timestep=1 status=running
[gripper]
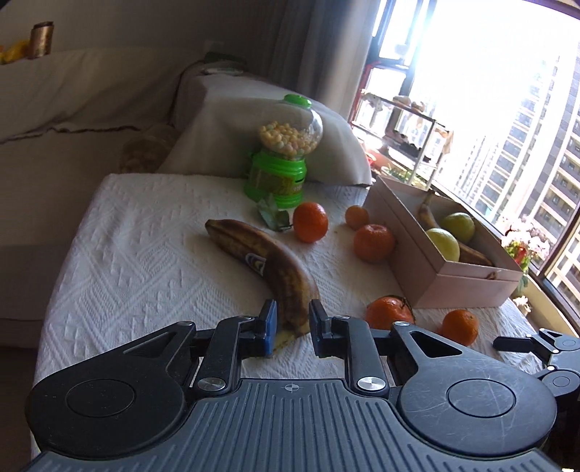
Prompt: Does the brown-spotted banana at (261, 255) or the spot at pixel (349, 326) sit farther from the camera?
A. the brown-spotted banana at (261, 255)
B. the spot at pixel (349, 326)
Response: A.

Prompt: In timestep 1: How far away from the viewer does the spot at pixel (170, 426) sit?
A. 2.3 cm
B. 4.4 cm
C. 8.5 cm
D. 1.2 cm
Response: B.

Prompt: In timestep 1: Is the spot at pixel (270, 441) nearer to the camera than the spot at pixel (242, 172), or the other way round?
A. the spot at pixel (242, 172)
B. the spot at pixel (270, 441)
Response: B.

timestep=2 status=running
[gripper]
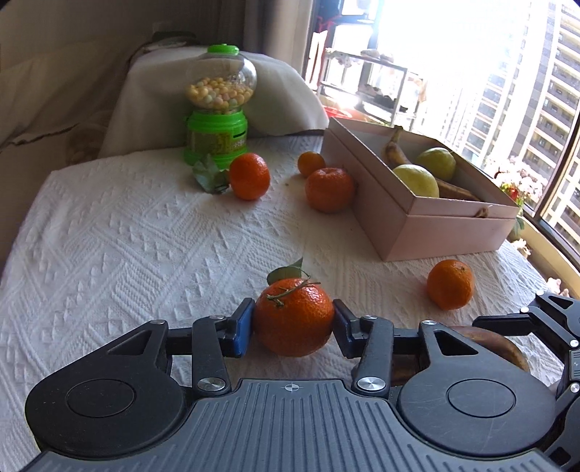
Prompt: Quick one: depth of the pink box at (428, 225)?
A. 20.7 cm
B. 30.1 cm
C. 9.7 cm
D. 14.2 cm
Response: A.

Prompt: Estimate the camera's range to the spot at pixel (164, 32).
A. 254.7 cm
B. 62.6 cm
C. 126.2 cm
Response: B.

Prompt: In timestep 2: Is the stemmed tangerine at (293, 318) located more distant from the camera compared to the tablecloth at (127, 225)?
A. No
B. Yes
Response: A.

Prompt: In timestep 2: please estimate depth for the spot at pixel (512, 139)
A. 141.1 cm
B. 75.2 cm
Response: A.

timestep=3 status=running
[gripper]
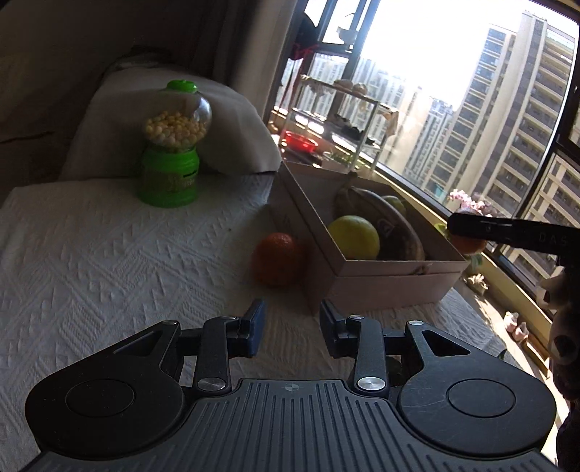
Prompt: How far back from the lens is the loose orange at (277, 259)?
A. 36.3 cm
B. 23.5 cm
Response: B.

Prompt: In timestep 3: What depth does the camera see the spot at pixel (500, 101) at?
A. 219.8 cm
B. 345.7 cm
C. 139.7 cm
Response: C.

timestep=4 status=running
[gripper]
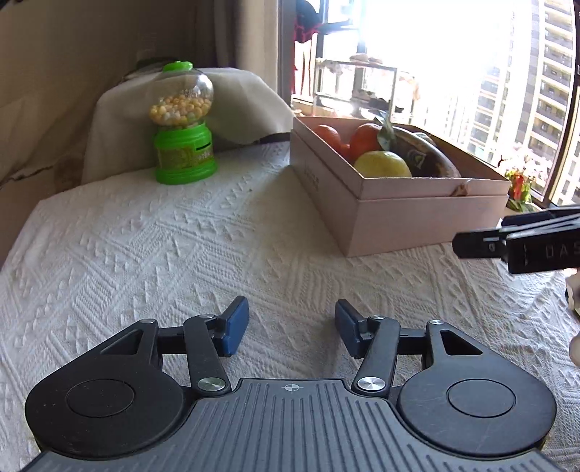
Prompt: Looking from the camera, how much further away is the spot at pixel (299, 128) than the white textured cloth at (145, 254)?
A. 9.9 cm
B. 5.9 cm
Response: A.

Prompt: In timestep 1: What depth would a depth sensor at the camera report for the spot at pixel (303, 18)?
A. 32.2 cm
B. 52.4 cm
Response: B.

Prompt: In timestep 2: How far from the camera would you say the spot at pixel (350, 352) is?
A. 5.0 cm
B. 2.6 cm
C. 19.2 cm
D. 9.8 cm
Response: D.

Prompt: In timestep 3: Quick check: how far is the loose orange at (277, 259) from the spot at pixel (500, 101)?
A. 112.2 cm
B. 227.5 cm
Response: B.

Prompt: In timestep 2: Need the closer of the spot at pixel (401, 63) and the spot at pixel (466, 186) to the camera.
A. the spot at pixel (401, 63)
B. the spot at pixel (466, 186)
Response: B.

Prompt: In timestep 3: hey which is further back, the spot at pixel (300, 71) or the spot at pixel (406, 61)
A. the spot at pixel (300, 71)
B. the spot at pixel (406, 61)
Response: A.

